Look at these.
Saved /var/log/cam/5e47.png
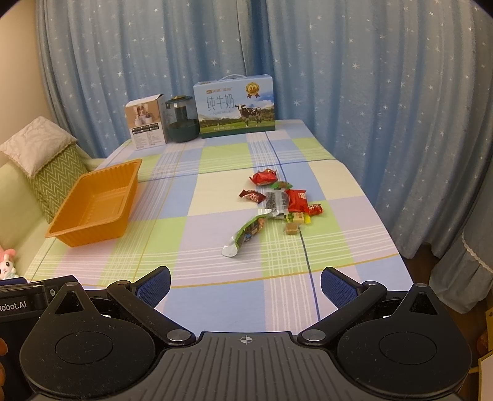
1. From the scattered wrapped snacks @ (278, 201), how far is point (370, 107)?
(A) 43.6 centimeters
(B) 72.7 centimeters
(B) 72.7 centimeters
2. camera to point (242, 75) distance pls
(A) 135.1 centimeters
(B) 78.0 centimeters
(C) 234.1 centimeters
(B) 78.0 centimeters
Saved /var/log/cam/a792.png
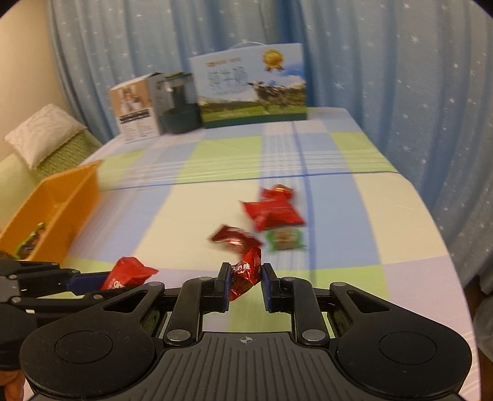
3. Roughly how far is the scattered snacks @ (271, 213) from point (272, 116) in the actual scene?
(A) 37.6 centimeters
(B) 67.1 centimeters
(A) 37.6 centimeters
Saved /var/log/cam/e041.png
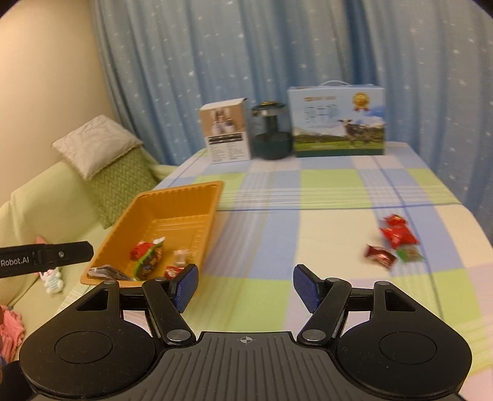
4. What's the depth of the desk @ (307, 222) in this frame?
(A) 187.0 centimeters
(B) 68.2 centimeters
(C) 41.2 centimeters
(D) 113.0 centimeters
(C) 41.2 centimeters
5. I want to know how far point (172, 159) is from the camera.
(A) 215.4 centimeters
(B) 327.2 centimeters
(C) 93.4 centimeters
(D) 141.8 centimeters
(D) 141.8 centimeters
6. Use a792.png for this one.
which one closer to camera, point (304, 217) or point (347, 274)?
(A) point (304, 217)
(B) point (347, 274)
(B) point (347, 274)
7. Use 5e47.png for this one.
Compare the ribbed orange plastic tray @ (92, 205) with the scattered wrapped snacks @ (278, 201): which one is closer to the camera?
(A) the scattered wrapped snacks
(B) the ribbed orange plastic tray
(A) the scattered wrapped snacks
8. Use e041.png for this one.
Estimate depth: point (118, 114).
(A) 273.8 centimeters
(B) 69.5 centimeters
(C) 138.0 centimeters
(C) 138.0 centimeters
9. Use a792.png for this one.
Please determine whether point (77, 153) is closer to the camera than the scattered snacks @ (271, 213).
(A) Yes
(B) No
(B) No
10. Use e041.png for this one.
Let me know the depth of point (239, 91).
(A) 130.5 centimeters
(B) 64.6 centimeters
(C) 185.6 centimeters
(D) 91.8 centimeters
(D) 91.8 centimeters
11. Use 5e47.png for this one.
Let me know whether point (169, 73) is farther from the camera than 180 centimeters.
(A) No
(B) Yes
(A) No
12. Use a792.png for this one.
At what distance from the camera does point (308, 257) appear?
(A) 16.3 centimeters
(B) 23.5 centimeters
(B) 23.5 centimeters
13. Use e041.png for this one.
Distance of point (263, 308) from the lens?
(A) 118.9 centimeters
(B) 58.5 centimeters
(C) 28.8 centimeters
(C) 28.8 centimeters
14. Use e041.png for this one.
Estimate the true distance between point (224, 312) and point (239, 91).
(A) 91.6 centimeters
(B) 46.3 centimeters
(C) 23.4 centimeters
(A) 91.6 centimeters
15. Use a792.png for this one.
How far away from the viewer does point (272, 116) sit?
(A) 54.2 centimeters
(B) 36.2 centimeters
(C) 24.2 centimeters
(A) 54.2 centimeters
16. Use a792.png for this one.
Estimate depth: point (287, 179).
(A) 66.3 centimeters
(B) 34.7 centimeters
(B) 34.7 centimeters
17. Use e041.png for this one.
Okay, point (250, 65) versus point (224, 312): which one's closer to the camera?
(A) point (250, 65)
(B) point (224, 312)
(B) point (224, 312)
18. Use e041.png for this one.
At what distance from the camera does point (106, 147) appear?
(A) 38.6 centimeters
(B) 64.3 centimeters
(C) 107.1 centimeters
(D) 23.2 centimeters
(C) 107.1 centimeters
